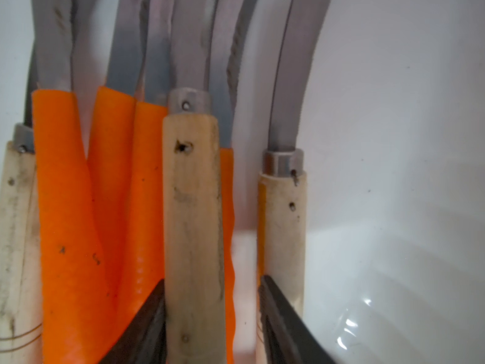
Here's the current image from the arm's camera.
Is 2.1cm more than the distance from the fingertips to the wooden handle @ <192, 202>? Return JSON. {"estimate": false}
